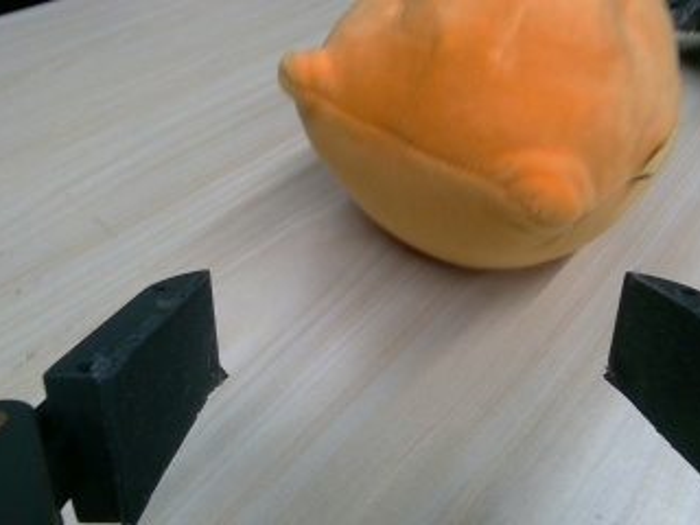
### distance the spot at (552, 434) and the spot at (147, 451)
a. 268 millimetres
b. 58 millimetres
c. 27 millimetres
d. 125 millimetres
d.

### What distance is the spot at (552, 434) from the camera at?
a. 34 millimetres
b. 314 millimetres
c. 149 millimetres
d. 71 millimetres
c.

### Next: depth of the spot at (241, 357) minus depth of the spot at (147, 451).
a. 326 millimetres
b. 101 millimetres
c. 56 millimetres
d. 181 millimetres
b.

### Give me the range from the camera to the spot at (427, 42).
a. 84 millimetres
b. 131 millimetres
b.

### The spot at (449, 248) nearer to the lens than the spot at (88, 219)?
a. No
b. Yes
b.

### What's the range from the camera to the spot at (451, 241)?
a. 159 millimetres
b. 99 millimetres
a.

